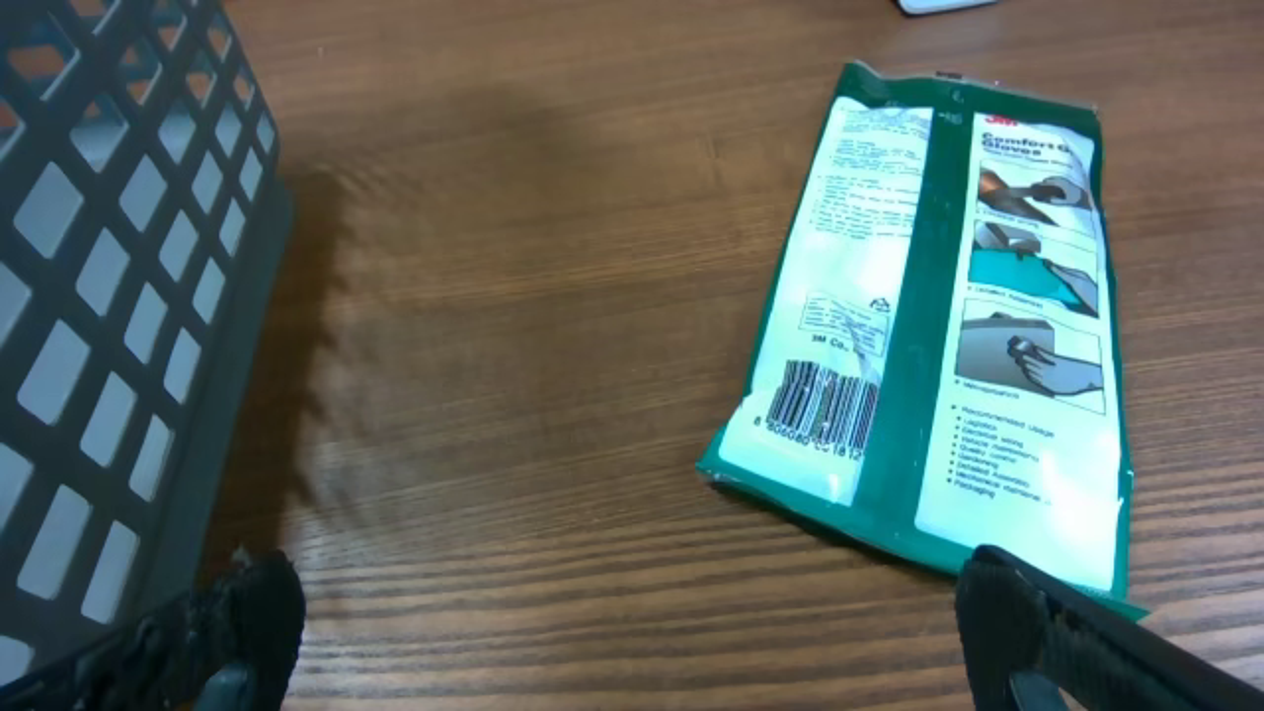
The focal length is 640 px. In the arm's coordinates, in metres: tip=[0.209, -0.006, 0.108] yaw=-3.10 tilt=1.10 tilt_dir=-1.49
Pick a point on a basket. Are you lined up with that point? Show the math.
Basket: at (143, 196)
Spot straight below the gripper: below the image
Error right in the image ≈ -0.164 m
Error up in the image ≈ 0.136 m
Image right, in the arm's axes = (cos(yaw), sin(yaw)) = (cos(-3.10), sin(-3.10)) = (-0.999, -0.042)
Image up, in the arm's axes = (-sin(yaw), cos(yaw)) = (0.042, -0.999)
Move = error right × image right + error up × image up = -0.164 × (-0.999, -0.042) + 0.136 × (0.042, -0.999) = (0.170, -0.129) m
Target = tip + move = (0.209, -0.006) + (0.170, -0.129) = (0.379, -0.135) m
Length of the move = √(0.170² + (-0.129)²) = 0.213 m
Lined up (within 0.02 m)? 0.213 ≥ 0.02, so no
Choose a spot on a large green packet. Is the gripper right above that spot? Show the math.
Large green packet: at (923, 427)
Spot straight below the gripper: below the image
Error right in the image ≈ 0.095 m
Error up in the image ≈ 0.087 m
Image right, in the arm's axes = (cos(yaw), sin(yaw)) = (cos(-3.10), sin(-3.10)) = (-0.999, -0.042)
Image up, in the arm's axes = (-sin(yaw), cos(yaw)) = (0.042, -0.999)
Move = error right × image right + error up × image up = 0.095 × (-0.999, -0.042) + 0.087 × (0.042, -0.999) = (-0.091, -0.091) m
Target = tip + move = (0.209, -0.006) + (-0.091, -0.091) = (0.118, -0.097) m
Length of the move = √((-0.091)² + (-0.091)²) = 0.129 m
Lined up (within 0.02 m)? 0.129 ≥ 0.02, so no
